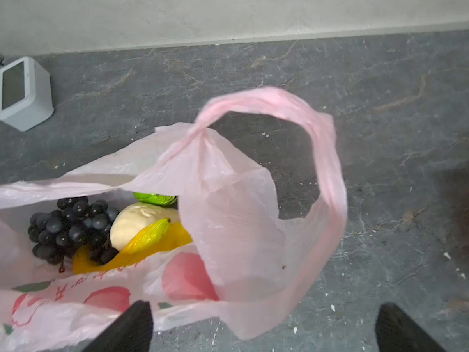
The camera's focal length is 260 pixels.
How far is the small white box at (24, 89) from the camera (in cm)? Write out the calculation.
Actual size: about 14.7 cm
Edges: (24, 56), (24, 130)
Apparent size = 130 - 56 = 74 px
Depth = focal length * actual size / apparent size = 260 * 14.7 / 74 = 51.6 cm
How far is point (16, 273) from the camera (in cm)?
28.1
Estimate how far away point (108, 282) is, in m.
0.224
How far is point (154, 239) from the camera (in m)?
0.300
